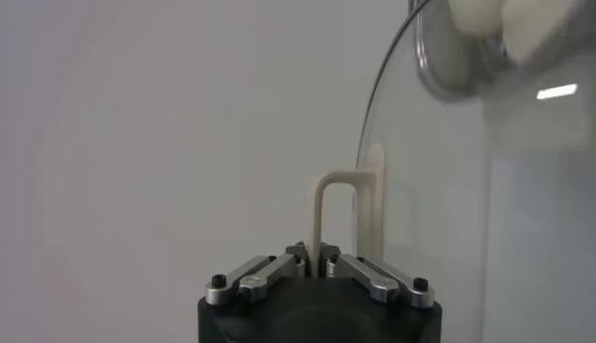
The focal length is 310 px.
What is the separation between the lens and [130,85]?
0.541 meters

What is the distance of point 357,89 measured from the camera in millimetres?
526

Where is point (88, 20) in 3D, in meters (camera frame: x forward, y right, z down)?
(0.532, -0.371, -0.268)

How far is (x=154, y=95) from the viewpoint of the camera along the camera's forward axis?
1.776 feet

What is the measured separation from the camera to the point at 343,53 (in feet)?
1.701

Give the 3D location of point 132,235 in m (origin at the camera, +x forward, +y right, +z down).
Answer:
(0.565, -0.309, 0.115)

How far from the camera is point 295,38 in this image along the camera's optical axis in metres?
0.519

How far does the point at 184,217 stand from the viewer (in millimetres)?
557

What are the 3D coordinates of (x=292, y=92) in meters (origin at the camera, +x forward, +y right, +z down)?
(0.530, -0.011, -0.138)

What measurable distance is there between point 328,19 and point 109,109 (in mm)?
417

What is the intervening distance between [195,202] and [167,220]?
2.48 inches

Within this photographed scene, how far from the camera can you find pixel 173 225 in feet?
1.834

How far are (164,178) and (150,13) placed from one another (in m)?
0.288

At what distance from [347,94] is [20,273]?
2.303 feet

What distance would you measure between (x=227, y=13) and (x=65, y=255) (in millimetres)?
538

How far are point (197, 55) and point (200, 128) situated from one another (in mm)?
125

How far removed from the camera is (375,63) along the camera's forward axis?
522 mm

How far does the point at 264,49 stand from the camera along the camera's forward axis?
0.524m
